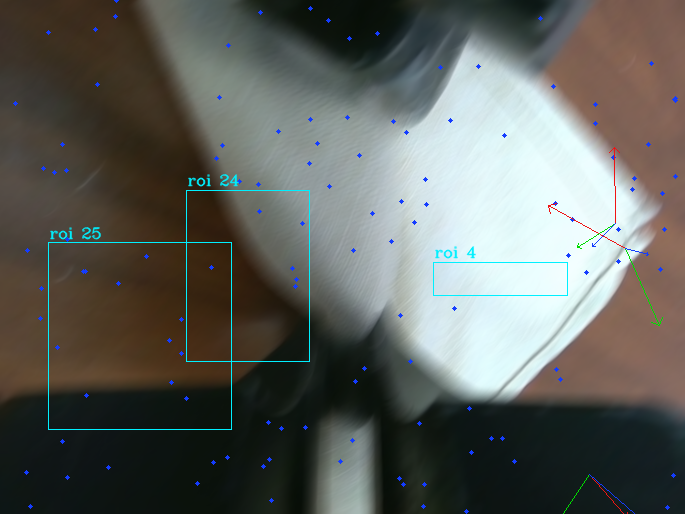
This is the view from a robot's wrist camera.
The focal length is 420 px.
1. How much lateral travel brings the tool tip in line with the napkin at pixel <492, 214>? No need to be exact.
right 6 centimeters
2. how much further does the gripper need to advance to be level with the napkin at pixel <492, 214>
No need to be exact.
4 centimeters
